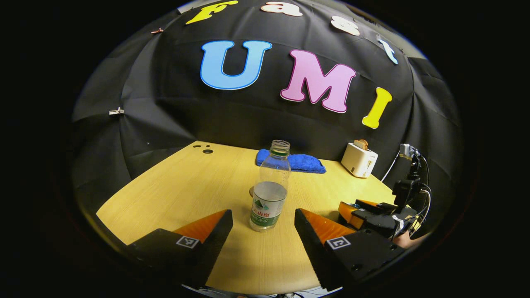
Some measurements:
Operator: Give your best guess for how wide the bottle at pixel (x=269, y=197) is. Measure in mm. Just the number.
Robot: 50
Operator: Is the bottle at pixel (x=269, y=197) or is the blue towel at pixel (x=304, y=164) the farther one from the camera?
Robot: blue towel
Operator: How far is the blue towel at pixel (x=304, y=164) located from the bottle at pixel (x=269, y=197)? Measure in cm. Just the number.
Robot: 43.3
